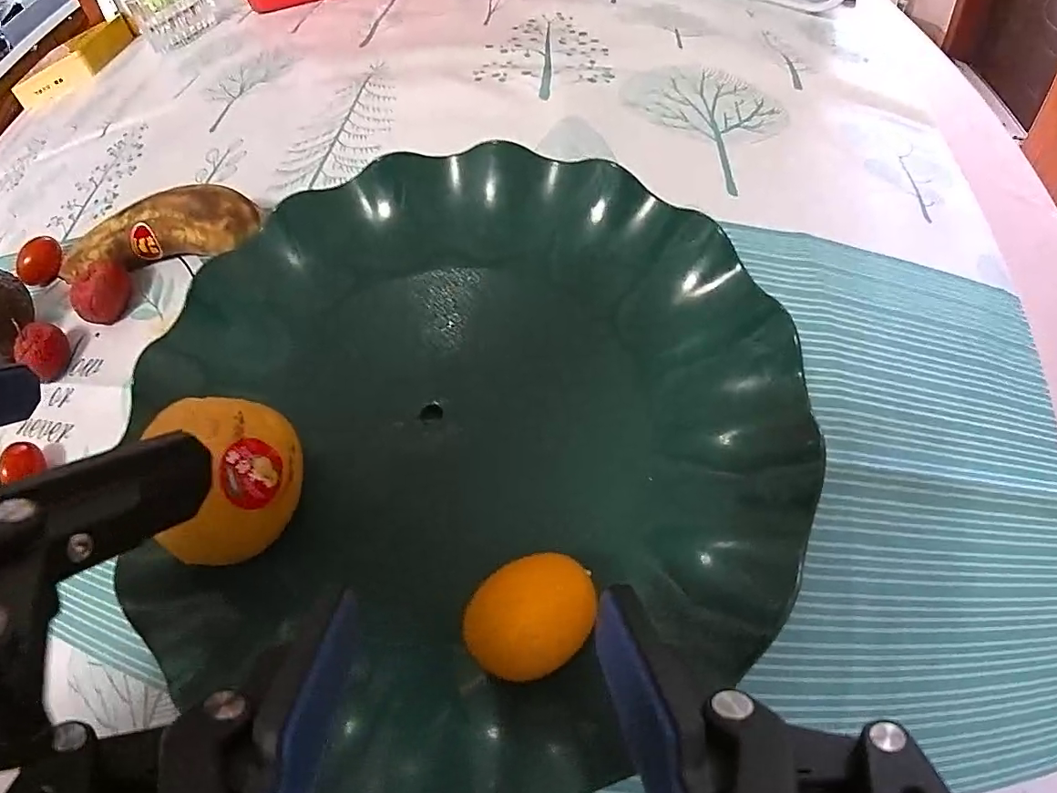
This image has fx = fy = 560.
From the image, the width of the small orange @ 531,612 is estimated at 0.037m.
Seen from the camera, the small orange @ 531,612 lies at a depth of 0.133m.
Seen from the camera, the dark green scalloped plate @ 507,353 lies at a depth of 0.190m.
